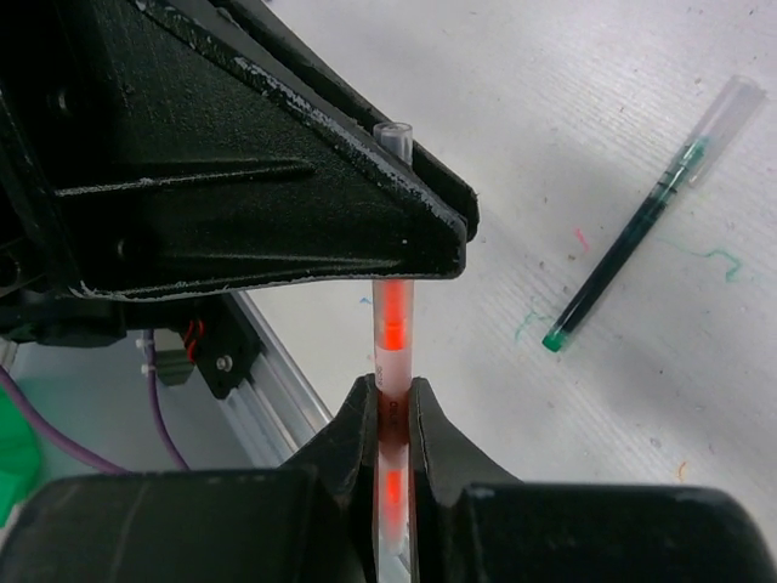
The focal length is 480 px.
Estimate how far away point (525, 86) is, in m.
0.26
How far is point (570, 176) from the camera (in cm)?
24.1
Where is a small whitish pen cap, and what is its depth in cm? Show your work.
Position in the image: (741, 97)
Edges: (701, 117), (731, 140)
Size in the image = sqrt((731 - 701)^2 + (140 - 117)^2) = 38 px
Actual size: about 1.6 cm
Depth = focal length * actual size / size in the image = 480 * 1.6 / 38 = 20.2 cm
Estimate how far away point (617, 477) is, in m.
0.23
